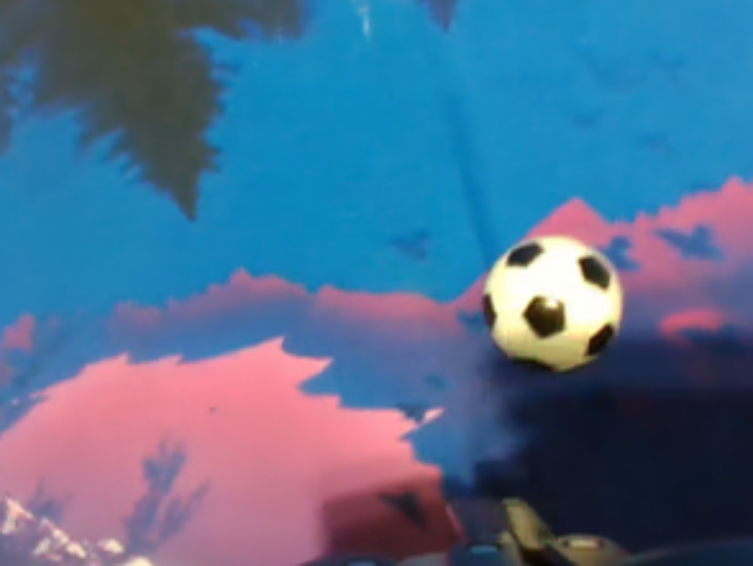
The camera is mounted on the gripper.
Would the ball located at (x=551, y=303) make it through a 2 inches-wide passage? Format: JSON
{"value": true}
